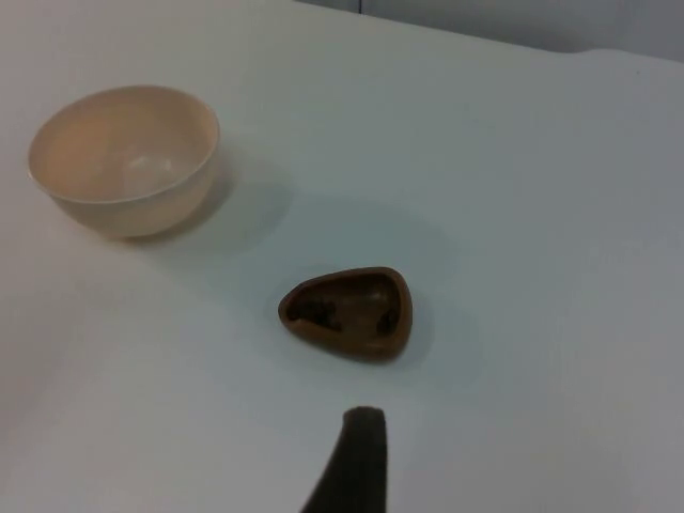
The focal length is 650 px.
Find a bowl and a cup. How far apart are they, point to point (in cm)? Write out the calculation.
Bowl: pixel (125, 159), depth ≈ 57.6 cm
Cup: pixel (351, 311), depth ≈ 47.4 cm
Difference in the image plane ≈ 23.5 cm
Depth difference = 57.6 − 47.4 = 10.2 cm
Total distance = √(difference in the image plane² + depth difference²) = √(23.5² + 10.2²) = 25.6 cm
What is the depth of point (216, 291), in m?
0.501
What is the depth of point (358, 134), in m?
0.622
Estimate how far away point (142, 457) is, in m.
0.415
